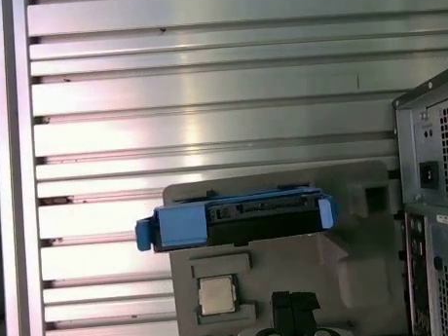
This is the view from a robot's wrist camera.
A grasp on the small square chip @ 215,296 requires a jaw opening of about 3.3 centimetres.
